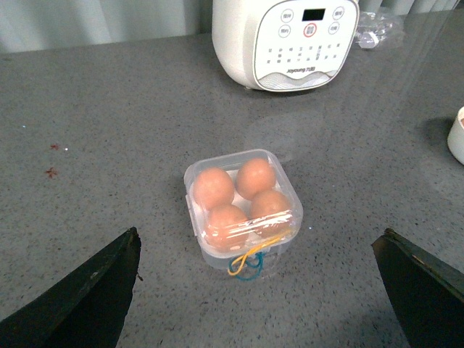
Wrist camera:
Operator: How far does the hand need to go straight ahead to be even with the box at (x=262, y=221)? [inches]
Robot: About 4.7 in.
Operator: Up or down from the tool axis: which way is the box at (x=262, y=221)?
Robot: It's down.
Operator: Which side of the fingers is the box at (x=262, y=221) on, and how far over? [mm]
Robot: From here, 18 mm to the right.
